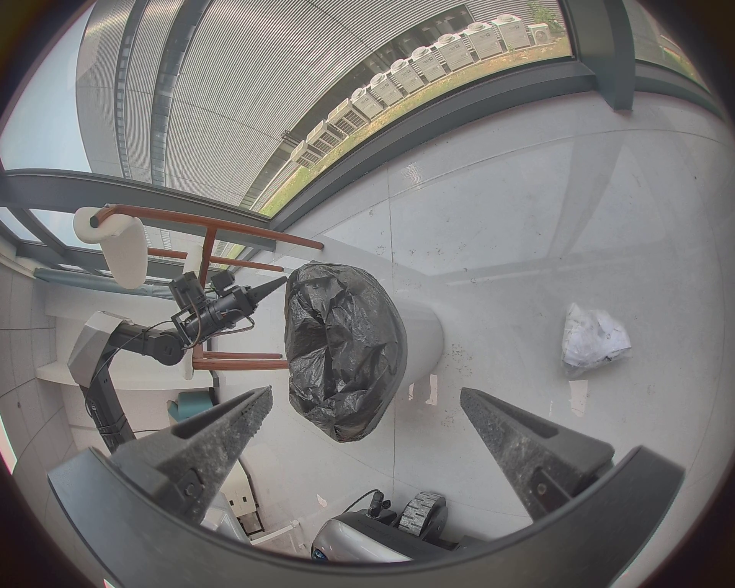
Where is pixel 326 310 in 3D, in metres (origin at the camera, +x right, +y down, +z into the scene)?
(-0.049, 0.018, 0.238)

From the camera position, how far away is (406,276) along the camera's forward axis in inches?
18.38

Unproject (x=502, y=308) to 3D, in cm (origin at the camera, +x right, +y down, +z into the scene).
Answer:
(24.5, 2.4, 32.0)

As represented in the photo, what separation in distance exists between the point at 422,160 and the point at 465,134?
0.429 feet

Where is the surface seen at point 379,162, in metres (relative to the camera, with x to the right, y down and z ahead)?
(0.037, -0.406, 0.545)

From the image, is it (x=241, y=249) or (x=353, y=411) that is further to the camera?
(x=241, y=249)

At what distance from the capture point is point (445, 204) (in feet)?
1.35

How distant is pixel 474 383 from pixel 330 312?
12.10 inches

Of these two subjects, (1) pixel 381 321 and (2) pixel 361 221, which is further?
(2) pixel 361 221

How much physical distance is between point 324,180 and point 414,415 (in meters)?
0.79

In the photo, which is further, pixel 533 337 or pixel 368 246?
pixel 368 246

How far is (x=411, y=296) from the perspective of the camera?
1.482 feet

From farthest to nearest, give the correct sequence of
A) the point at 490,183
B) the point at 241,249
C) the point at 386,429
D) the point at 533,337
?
the point at 241,249 → the point at 386,429 → the point at 490,183 → the point at 533,337

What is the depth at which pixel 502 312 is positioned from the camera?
1.042 ft

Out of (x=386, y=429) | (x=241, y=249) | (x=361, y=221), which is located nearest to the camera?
(x=386, y=429)

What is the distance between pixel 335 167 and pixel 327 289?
0.60 metres

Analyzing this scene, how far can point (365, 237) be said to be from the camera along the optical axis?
1.866ft

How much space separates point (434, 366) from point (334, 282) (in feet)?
0.93

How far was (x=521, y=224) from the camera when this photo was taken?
301mm

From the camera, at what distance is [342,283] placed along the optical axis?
0.771 feet

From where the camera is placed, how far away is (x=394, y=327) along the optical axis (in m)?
0.21

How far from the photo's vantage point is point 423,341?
327 millimetres

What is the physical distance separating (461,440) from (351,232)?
2.027 ft
